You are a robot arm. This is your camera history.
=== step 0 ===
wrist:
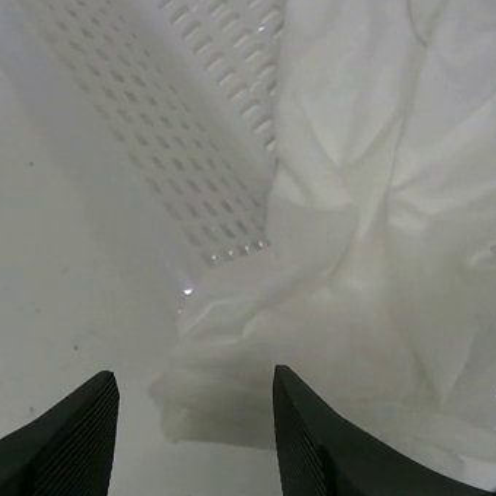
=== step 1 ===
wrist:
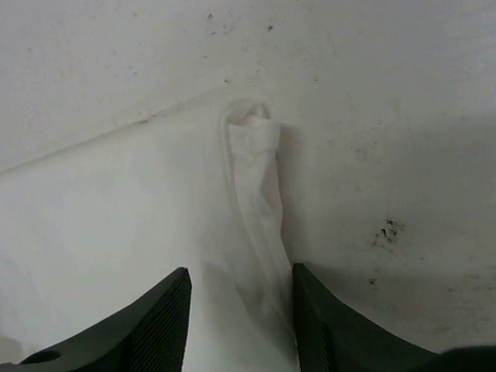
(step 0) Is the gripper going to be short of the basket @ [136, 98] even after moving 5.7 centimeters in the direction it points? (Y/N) Y
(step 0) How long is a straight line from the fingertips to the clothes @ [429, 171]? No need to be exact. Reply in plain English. Looks like 14 centimeters.
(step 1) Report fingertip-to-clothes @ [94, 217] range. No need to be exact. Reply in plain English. The gap is 10 centimeters.
